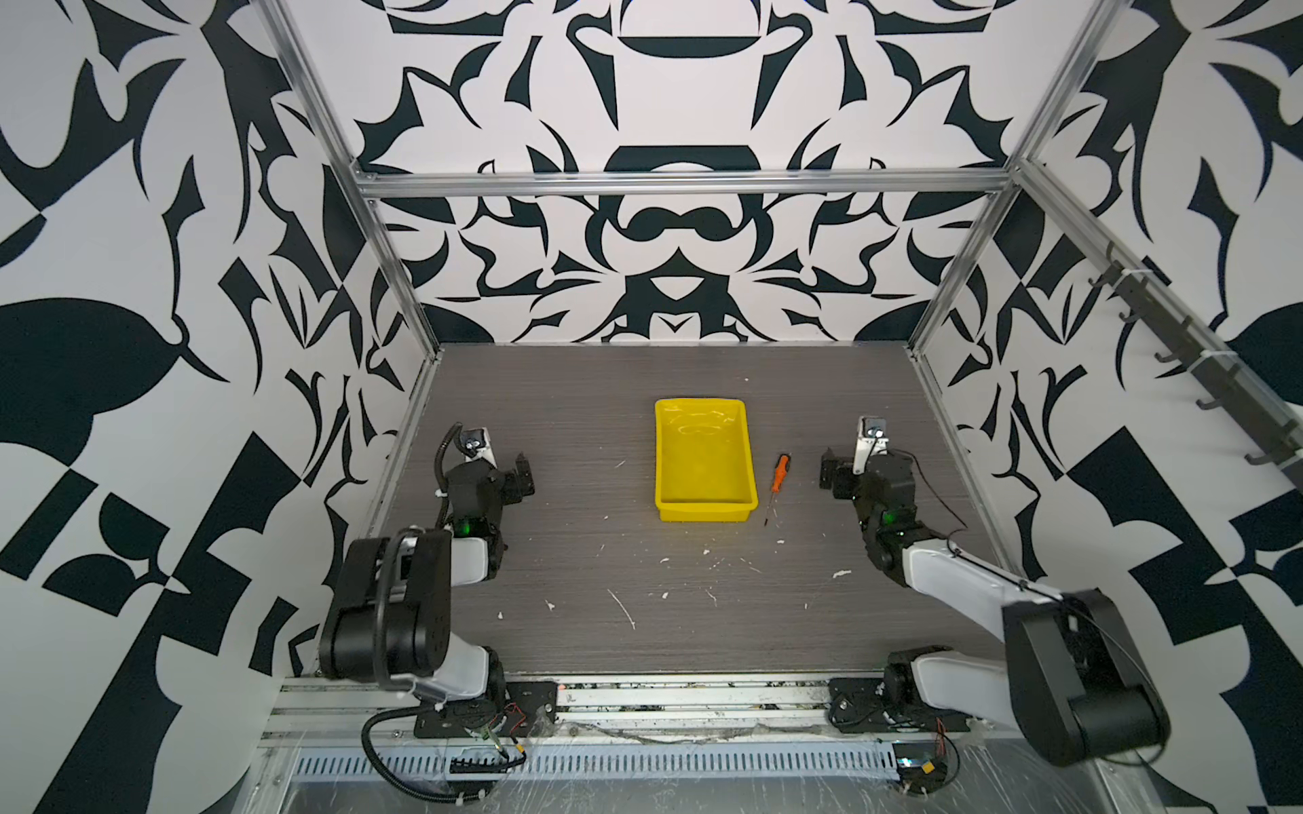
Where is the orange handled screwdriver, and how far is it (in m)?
(782, 466), 1.001 m
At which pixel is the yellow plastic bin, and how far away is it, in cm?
(703, 457), 104.5 cm
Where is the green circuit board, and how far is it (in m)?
(922, 764), 0.717 m
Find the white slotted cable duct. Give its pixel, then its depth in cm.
(335, 762), 71.6 cm
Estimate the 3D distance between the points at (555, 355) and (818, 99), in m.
0.76
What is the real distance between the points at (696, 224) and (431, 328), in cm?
67.8
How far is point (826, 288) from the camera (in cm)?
115.4
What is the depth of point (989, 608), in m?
0.51
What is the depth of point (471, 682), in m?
0.62
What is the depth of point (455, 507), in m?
0.72
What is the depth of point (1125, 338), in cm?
73.5
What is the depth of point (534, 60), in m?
0.81
